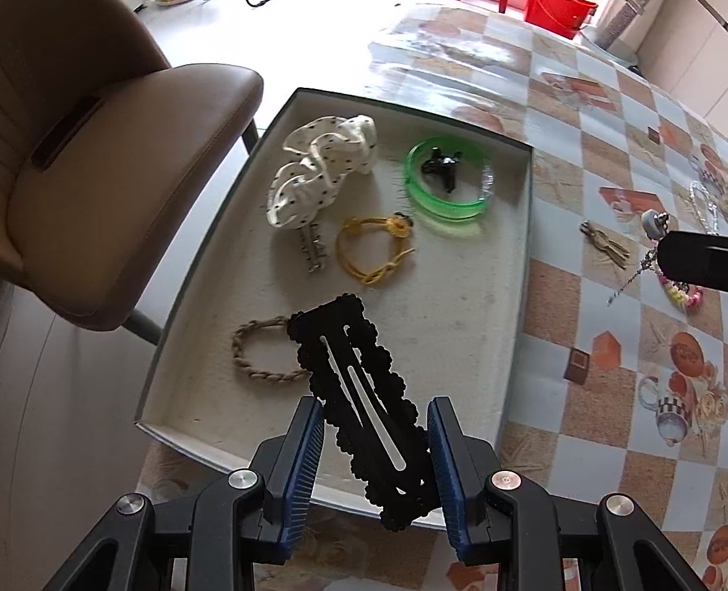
- i need the depth for pixel 505,267
(A) 10.7 inches
(B) 21.4 inches
- A
- Give me the depth of pixel 156,425.
(A) 14.0 inches
(B) 8.2 inches
- B
- Estimate the distance between the camera and pixel 554,392.
(A) 4.3 inches
(B) 20.4 inches
(C) 2.0 inches
(D) 9.4 inches
- D
